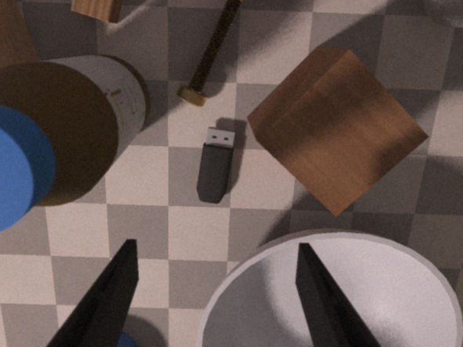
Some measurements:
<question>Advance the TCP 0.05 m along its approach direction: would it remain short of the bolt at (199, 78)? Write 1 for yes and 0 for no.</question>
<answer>1</answer>
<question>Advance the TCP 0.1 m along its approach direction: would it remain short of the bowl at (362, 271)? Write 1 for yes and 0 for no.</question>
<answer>0</answer>
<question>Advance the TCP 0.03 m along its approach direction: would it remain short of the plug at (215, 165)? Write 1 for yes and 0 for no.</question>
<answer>1</answer>
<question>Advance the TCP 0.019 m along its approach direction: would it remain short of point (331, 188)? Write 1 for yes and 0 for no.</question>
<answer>1</answer>
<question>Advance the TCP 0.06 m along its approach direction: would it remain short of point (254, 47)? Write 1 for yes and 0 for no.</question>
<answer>1</answer>
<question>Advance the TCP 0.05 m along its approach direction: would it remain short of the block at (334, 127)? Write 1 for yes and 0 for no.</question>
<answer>0</answer>
